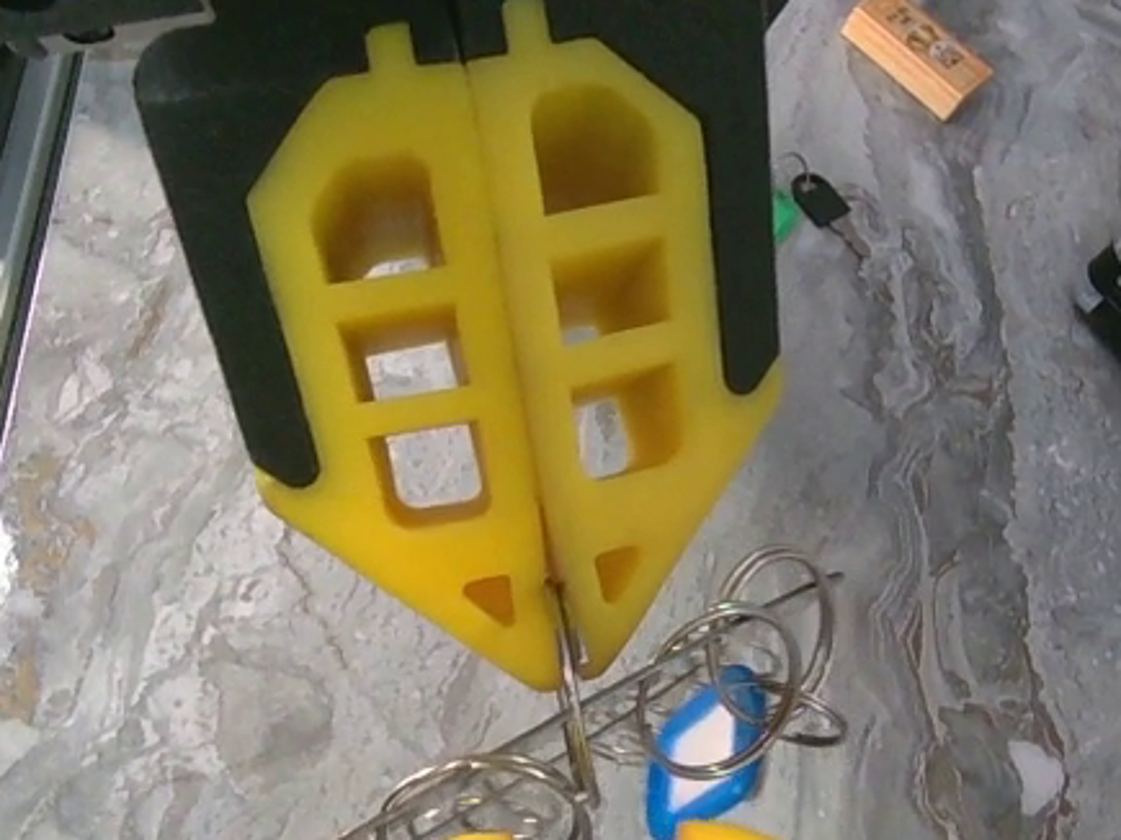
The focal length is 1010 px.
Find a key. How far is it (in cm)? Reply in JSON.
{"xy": [818, 197], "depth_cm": 37.7}
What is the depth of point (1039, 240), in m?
0.40
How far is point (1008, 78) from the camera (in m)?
0.45
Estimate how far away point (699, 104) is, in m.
0.09
